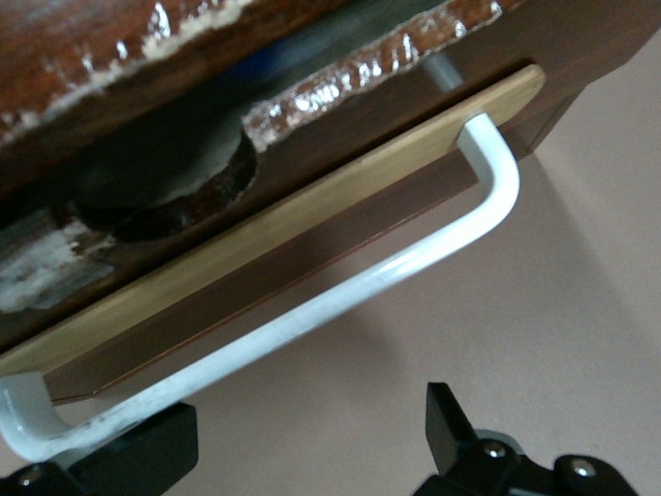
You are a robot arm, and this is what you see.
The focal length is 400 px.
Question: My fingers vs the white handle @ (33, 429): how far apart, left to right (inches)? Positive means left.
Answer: 3.3

